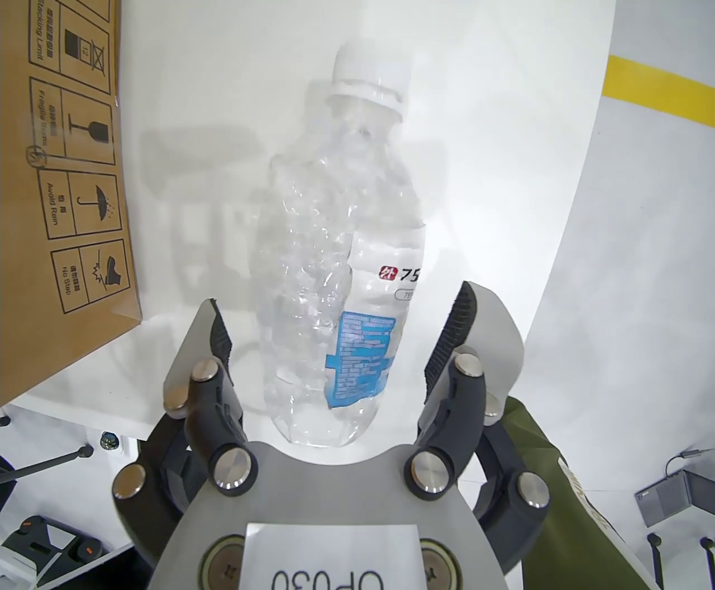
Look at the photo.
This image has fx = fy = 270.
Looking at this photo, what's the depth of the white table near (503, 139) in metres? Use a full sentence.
The camera sees the white table near (503, 139) at a depth of 0.134 m.
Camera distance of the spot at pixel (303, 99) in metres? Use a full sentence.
The spot at pixel (303, 99) is at a depth of 0.139 m.
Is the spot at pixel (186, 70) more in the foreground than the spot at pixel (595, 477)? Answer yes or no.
yes
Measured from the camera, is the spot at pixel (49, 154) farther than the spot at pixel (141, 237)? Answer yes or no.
no
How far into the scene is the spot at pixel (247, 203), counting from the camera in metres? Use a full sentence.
The depth of the spot at pixel (247, 203) is 0.158 m.
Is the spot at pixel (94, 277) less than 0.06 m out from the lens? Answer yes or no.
no
